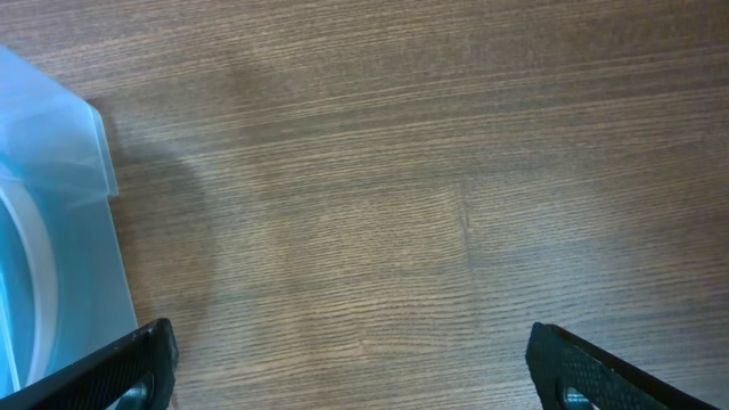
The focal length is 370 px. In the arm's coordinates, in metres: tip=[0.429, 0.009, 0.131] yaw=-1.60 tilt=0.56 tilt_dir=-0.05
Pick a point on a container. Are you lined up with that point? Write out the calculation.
Container: at (66, 309)
Where the gripper would land: (359, 288)
Offset right in the image ≈ -0.142 m
Offset up in the image ≈ -0.006 m
Image right, in the arm's axes = (cos(yaw), sin(yaw)) = (cos(-1.60), sin(-1.60)) = (-0.029, -1.000)
Image up, in the arm's axes = (-sin(yaw), cos(yaw)) = (1.000, -0.029)
Move = offset right · image right + offset up · image up = -0.142 · (-0.029, -1.000) + (-0.006) · (1.000, -0.029) = (-0.002, 0.142) m
Target = tip + move = (0.429, 0.009) + (-0.002, 0.142) = (0.427, 0.151) m
Length of the move = √((-0.002)² + 0.142²) = 0.142 m
Lined up (within 0.02 m)? 0.142 ≥ 0.02, so no
